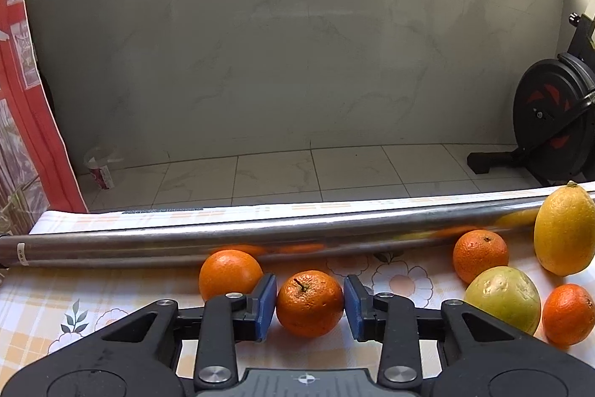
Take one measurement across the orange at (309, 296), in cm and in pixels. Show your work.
Real size ~ 3.0 cm
Edges: (309, 270), (309, 337)
Apparent size = 337 - 270 = 67 px
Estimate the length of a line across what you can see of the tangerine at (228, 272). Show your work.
Real size ~ 3.4 cm
Edges: (198, 278), (260, 267)
Apparent size = sqrt((260 - 198)**2 + (278 - 267)**2) = 63 px
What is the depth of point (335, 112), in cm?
119.1
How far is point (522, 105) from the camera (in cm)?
104.1
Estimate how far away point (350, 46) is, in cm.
102.4
